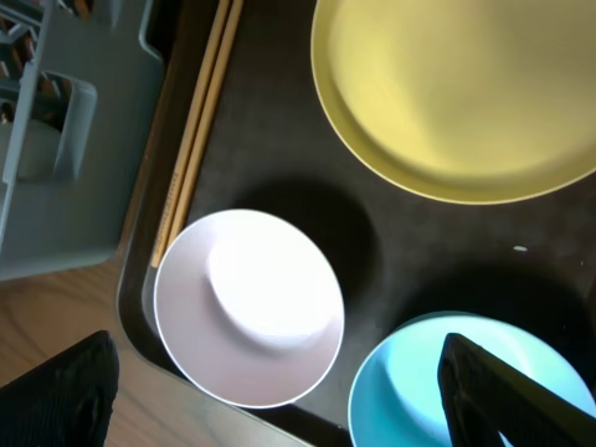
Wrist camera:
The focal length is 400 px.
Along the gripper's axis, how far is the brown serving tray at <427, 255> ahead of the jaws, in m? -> 0.146
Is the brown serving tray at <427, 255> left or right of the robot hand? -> right
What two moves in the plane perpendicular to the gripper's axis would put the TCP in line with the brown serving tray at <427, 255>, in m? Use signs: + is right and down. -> (0.094, 0.051)
